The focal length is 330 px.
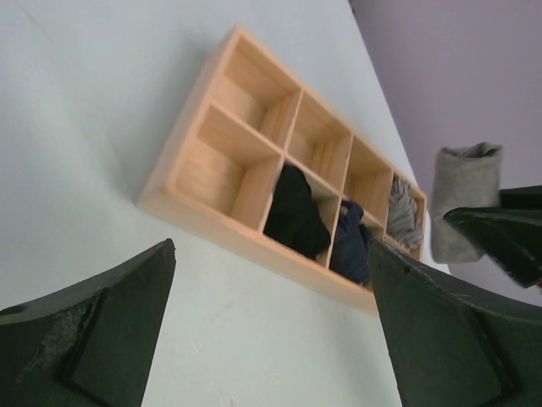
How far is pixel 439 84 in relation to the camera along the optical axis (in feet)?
1.648

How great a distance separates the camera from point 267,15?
14.21 inches

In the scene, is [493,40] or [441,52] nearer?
[493,40]

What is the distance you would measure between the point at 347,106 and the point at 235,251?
0.837 feet

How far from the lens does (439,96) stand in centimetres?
50.9

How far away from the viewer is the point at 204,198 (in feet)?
0.910

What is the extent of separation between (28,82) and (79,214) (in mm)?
90

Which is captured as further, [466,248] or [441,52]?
[441,52]

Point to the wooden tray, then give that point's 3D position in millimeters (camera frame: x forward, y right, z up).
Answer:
(220, 231), at (243, -39, -18)

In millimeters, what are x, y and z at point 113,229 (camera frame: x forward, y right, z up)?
(230, -112, -16)

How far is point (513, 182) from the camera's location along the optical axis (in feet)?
1.610

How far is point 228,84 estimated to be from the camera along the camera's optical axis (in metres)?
0.307

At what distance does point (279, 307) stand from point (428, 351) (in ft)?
0.757

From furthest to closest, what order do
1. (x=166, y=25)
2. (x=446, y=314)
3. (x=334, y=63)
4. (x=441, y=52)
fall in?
(x=441, y=52) > (x=334, y=63) > (x=166, y=25) > (x=446, y=314)

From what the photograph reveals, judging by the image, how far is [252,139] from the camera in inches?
10.44

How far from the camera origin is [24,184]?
0.202 m

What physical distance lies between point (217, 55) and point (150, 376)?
0.815 ft

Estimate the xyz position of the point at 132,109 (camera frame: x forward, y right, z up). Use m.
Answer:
(0.253, -0.109, 0.074)
